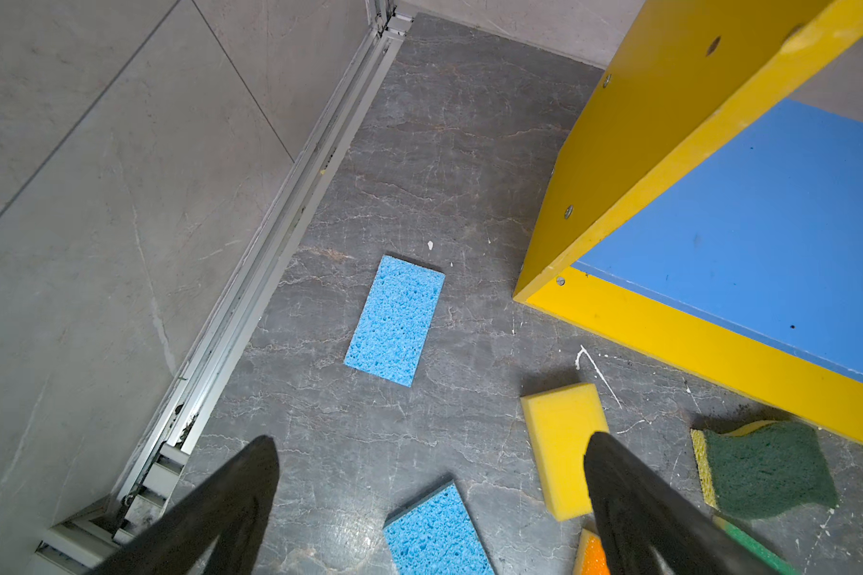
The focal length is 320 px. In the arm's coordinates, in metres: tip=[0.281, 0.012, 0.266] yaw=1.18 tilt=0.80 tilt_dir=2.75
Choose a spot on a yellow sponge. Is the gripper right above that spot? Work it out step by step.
Yellow sponge: pixel (563, 414)
Going straight down, the gripper lands at: (430, 410)
Error right in the picture ≈ 0.127 m
Error up in the picture ≈ -0.004 m
Picture right, in the arm's axes = (cos(yaw), sin(yaw)) = (cos(1.18), sin(1.18)) = (0.381, 0.925)
Picture up, in the arm's axes = (-sin(yaw), cos(yaw)) = (-0.925, 0.381)
Move = error right × picture right + error up × picture up = 0.127 × (0.381, 0.925) + (-0.004) × (-0.925, 0.381) = (0.052, 0.116) m
Goal = tip + move = (0.281, 0.012) + (0.052, 0.116) = (0.333, 0.128) m
Distance to move = √(0.052² + 0.116²) = 0.127 m
Lined up (within 0.02 m)? 0.127 ≥ 0.02, so no
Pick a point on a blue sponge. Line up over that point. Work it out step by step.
Blue sponge: pixel (387, 342)
Going straight down, the gripper lands at: (430, 410)
Error right in the picture ≈ -0.046 m
Error up in the picture ≈ 0.064 m
Picture right, in the arm's axes = (cos(yaw), sin(yaw)) = (cos(1.18), sin(1.18)) = (0.381, 0.925)
Picture up, in the arm's axes = (-sin(yaw), cos(yaw)) = (-0.925, 0.381)
Move = error right × picture right + error up × picture up = -0.046 × (0.381, 0.925) + 0.064 × (-0.925, 0.381) = (-0.077, -0.018) m
Goal = tip + move = (0.281, 0.012) + (-0.077, -0.018) = (0.204, -0.006) m
Distance to move = √((-0.077)² + (-0.018)²) = 0.079 m
Lined up already (within 0.02 m)? 0.079 ≥ 0.02, so no
